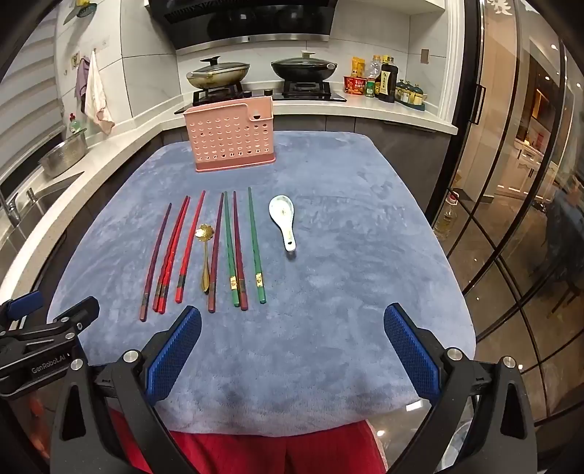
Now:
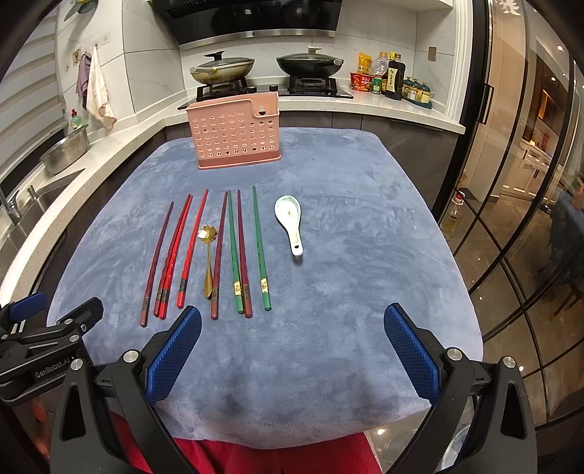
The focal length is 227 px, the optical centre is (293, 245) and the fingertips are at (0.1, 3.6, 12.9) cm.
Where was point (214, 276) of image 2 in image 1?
[211, 272]
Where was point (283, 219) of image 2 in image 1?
[277, 218]
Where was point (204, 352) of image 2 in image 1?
[202, 343]
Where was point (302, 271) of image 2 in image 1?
[295, 266]
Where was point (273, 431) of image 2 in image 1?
[269, 420]
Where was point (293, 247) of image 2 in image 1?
[286, 243]
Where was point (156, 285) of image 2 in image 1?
[155, 282]
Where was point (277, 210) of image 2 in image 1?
[271, 209]
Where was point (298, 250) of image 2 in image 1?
[291, 246]
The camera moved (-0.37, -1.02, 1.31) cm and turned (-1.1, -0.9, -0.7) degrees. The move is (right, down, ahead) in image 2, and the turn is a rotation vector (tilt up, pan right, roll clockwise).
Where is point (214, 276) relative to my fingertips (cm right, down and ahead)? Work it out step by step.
In image 1: (211, 272)
Lens distortion: small
With the camera's turn undone = (211, 272) rotated by (1.1, 0.9, 0.7) degrees = (215, 266)
Shift in y = 266 - 276 = -10 px
Pixels from centre = 266 - 245 = 21 px
Depth = (focal length * move down - pixels from centre * move ahead) / shift = (227 * (-1.02) - 21 * 1.31) / (-10) = (-231.54 - 27.51) / (-10) = -259.05 / (-10) = 25.9 cm
Right of the camera: about -9.6 cm
Down from the camera: about 3.8 cm
Offset = (right, down, depth) - fingertips = (-9.6, 3.8, 25.9) - (0.1, 3.6, 12.9) = (-9.7, 0.2, 13.0) cm
If I closed now, would that point be between the fingertips? no
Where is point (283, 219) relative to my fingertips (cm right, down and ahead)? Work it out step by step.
In image 1: (277, 218)
Lens distortion: small
With the camera's turn undone = (277, 218) rotated by (1.1, 0.9, 0.7) degrees = (281, 213)
Shift in y = 213 - 219 = -6 px, too small to triangulate
Depth: about 32.8 cm
Right of the camera = (x - centre x) * depth / focal length = (283 - 293) * 32.8 / 227 = -1.4 cm
Down from the camera = (y - centre y) * depth / focal length = (219 - 245) * 32.8 / 227 = -3.8 cm
Offset = (right, down, depth) - fingertips = (-1.4, -3.8, 32.8) - (0.1, 3.6, 12.9) = (-1.5, -7.4, 19.9) cm
If I closed now, would that point be between the fingertips? no
